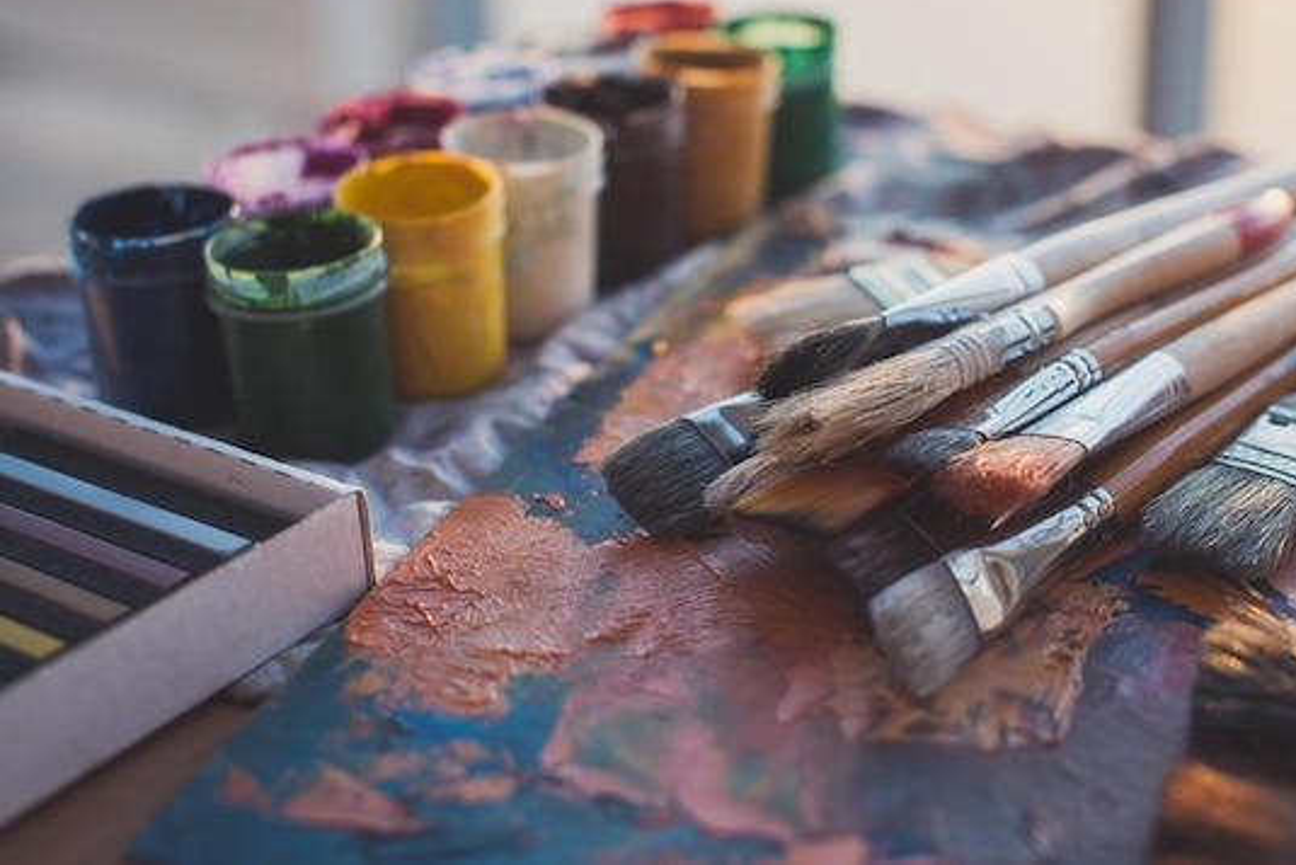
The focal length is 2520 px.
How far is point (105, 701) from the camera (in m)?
0.445
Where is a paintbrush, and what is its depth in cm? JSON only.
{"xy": [1076, 258], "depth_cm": 55.6}
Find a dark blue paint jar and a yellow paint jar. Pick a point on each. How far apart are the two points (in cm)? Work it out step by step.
Dark blue paint jar: at (153, 299), depth ~ 53.2 cm
Yellow paint jar: at (437, 267), depth ~ 55.1 cm
Difference across the image ~ 5.8 cm
Depth difference = 55.1 - 53.2 = 1.9 cm
Total distance = sqrt(difference across the image**2 + depth difference**2) = sqrt(5.8**2 + 1.9**2) = 6.1 cm
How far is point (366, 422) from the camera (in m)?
0.540
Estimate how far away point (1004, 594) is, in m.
0.464
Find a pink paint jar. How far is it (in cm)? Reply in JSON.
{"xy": [282, 173], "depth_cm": 59.0}
